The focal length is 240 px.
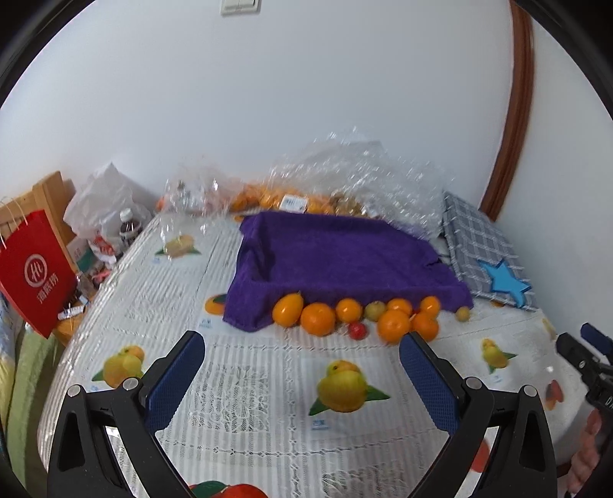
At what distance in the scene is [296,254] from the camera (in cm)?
39.2

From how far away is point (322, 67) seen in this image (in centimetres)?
40.1

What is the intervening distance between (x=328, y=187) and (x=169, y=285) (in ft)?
1.330

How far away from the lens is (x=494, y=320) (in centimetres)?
30.9

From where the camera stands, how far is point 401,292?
0.303m

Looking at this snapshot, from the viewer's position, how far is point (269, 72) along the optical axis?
15.88 inches

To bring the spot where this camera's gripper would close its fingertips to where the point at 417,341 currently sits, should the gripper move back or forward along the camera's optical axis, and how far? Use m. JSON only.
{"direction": "back", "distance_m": 0.037}

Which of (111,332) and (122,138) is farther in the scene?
(122,138)

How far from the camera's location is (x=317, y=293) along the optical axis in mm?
290

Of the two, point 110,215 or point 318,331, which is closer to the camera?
point 318,331

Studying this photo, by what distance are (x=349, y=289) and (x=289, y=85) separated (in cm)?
47.7

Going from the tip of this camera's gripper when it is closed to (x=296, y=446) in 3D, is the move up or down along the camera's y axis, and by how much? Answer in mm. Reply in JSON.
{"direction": "down", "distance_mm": 127}

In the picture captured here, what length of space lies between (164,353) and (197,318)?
0.062 m

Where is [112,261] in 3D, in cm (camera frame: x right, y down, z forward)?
(-51.7, -1.2, 48.7)

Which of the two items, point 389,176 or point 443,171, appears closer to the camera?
point 389,176

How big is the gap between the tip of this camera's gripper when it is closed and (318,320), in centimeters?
13.6

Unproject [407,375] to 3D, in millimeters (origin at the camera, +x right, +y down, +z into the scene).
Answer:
(121, 128, 234)

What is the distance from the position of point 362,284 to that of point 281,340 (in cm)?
15.7

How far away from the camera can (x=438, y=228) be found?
1.440ft

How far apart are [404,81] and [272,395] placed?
26.90 inches

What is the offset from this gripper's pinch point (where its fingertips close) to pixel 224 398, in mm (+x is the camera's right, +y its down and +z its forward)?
(-77, 94, 64)

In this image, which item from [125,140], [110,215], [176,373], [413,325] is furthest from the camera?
[125,140]

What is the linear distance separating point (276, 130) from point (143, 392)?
57.7cm

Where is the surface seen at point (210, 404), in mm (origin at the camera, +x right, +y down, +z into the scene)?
(-90, 134, 186)

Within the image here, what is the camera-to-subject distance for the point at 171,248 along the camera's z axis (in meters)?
0.354

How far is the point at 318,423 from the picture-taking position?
7.35 inches

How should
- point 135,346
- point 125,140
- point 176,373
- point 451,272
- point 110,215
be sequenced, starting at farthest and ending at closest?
point 125,140 → point 110,215 → point 451,272 → point 135,346 → point 176,373
